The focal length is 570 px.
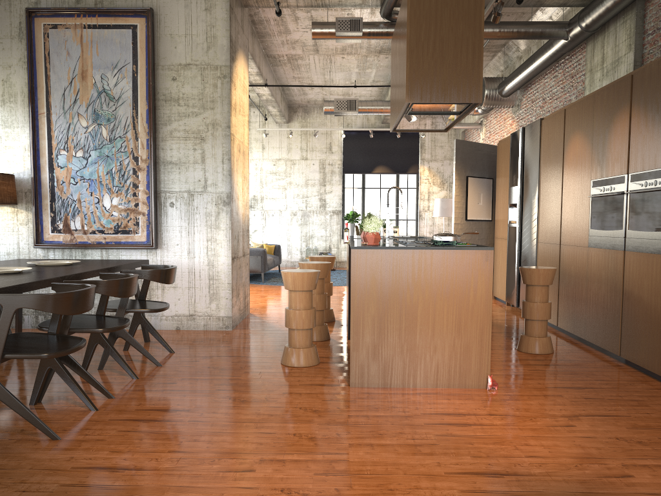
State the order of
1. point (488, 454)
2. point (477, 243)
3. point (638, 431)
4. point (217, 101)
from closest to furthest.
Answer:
1. point (488, 454)
2. point (638, 431)
3. point (217, 101)
4. point (477, 243)

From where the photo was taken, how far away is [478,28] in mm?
4916

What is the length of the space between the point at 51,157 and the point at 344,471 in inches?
246

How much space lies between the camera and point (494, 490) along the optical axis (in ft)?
10.3

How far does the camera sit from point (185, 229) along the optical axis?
25.2 feet

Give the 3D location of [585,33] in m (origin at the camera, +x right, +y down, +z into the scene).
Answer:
(3.64, -3.33, 8.17)

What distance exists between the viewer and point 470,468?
343cm

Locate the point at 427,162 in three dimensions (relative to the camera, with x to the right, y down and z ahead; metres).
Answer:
(3.13, -3.37, 18.56)

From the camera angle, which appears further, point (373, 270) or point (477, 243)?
point (477, 243)

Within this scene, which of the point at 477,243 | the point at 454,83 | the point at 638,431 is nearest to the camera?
the point at 638,431

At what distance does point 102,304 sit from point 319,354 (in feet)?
7.67

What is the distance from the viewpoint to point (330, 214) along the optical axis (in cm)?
1875

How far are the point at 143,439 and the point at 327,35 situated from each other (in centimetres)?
674

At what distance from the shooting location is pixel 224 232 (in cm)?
767

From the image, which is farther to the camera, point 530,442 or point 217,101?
point 217,101

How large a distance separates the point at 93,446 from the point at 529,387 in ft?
11.9

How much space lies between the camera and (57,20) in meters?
7.44

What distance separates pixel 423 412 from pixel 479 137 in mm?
13124

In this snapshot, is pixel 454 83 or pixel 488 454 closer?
pixel 488 454

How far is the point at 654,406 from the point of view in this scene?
4.62 meters

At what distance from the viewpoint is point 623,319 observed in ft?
19.6

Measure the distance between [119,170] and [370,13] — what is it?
18.4ft

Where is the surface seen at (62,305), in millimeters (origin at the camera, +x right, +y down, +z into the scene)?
(-1794, 264, 3835)
